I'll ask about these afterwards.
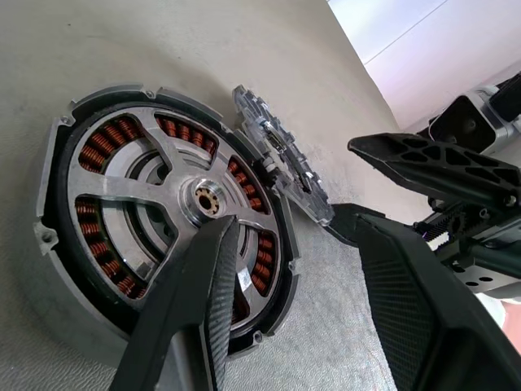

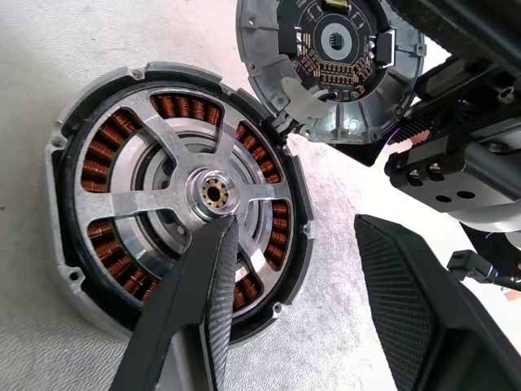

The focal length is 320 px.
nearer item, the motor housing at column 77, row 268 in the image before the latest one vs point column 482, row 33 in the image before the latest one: The motor housing at column 77, row 268 in the image before the latest one.
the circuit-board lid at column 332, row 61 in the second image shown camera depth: 13.1 cm.
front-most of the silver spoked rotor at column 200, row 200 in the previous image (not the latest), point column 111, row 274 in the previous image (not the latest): Point column 111, row 274 in the previous image (not the latest).
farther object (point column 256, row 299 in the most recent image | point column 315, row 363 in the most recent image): Point column 315, row 363 in the most recent image.
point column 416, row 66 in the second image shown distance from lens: 13.6 cm.
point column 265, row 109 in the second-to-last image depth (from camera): 17.2 cm.
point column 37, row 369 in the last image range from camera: 8.0 cm.
